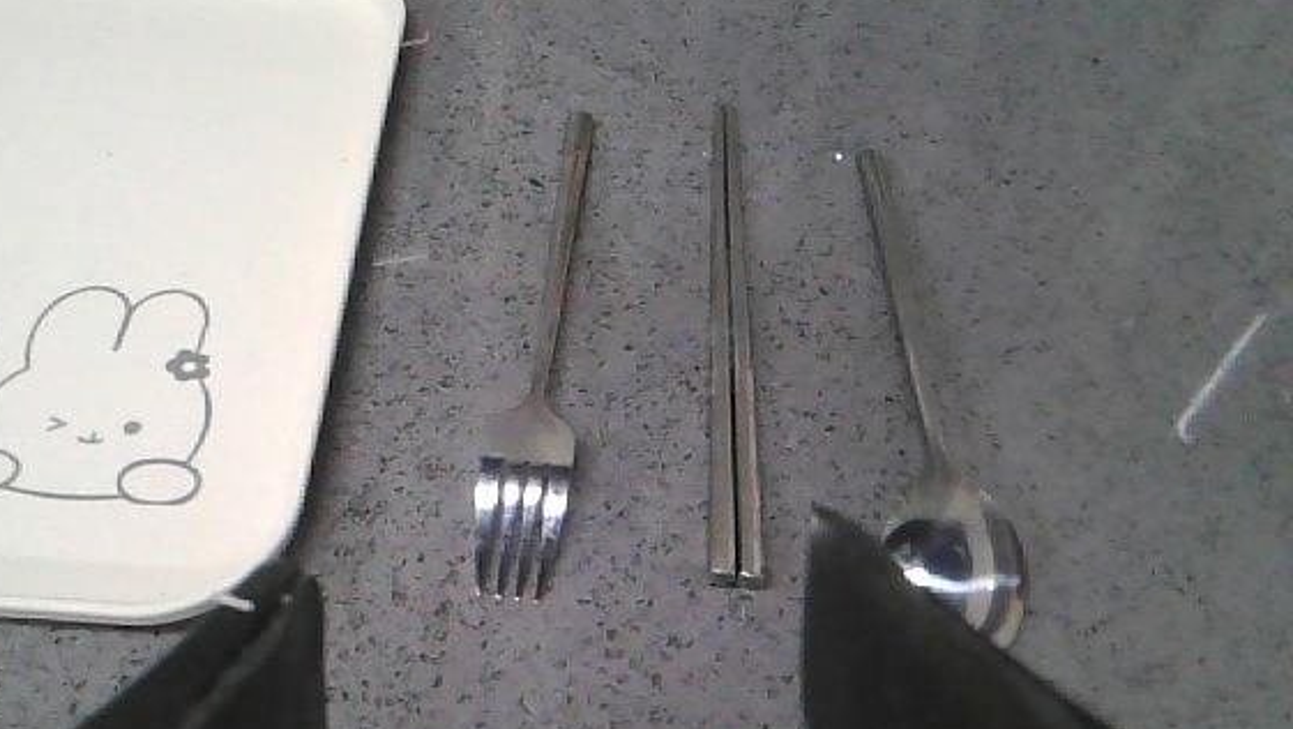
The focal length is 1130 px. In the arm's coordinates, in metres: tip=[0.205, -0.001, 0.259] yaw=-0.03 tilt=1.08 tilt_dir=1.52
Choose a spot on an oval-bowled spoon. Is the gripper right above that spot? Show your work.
Oval-bowled spoon: at (925, 400)
Going straight down, the gripper lands: below the picture
Error right in the picture ≈ 0.107 m
Error up in the picture ≈ 0.144 m
Picture right, in the arm's axes = (cos(yaw), sin(yaw)) = (cos(-0.03), sin(-0.03)) = (1.000, -0.030)
Picture up, in the arm's axes = (-sin(yaw), cos(yaw)) = (0.030, 1.000)
Move = error right × picture right + error up × picture up = 0.107 × (1.000, -0.030) + 0.144 × (0.030, 1.000) = (0.111, 0.141) m
Goal = tip + move = (0.205, -0.001) + (0.111, 0.141) = (0.316, 0.140) m
Distance to move = √(0.111² + 0.141²) = 0.179 m
Lined up (within 0.02 m)? 0.179 ≥ 0.02, so no
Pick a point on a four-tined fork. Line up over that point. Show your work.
Four-tined fork: at (538, 379)
Going straight down, the gripper lands: below the picture
Error right in the picture ≈ -0.002 m
Error up in the picture ≈ 0.149 m
Picture right, in the arm's axes = (cos(yaw), sin(yaw)) = (cos(-0.03), sin(-0.03)) = (1.000, -0.030)
Picture up, in the arm's axes = (-sin(yaw), cos(yaw)) = (0.030, 1.000)
Move = error right × picture right + error up × picture up = -0.002 × (1.000, -0.030) + 0.149 × (0.030, 1.000) = (0.002, 0.149) m
Goal = tip + move = (0.205, -0.001) + (0.002, 0.149) = (0.207, 0.148) m
Distance to move = √(0.002² + 0.149²) = 0.149 m
Already lined up (within 0.02 m)? 0.149 ≥ 0.02, so no
